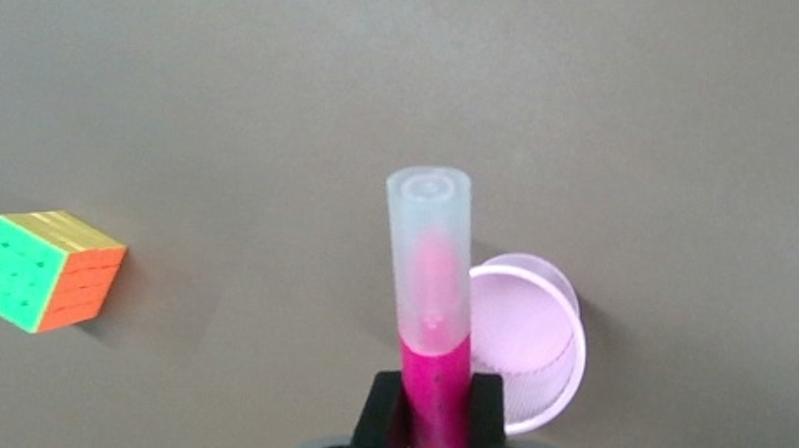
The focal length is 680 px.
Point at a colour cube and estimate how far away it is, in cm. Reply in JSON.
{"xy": [44, 268], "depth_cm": 43.7}
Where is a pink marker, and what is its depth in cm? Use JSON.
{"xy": [429, 198], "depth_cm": 13.5}
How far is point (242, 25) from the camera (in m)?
0.478
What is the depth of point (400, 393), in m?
0.152
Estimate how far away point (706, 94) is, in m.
0.432
